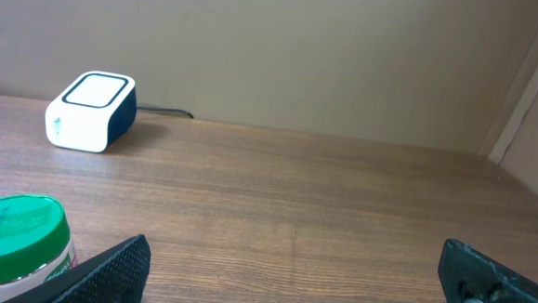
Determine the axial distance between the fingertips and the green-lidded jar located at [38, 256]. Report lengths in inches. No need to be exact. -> 3 in in the pointing direction.
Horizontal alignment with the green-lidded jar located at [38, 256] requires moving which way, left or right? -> Hmm, left.
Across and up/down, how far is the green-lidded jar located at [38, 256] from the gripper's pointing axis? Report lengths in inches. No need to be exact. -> The gripper should go 7 in to the left and 3 in down.
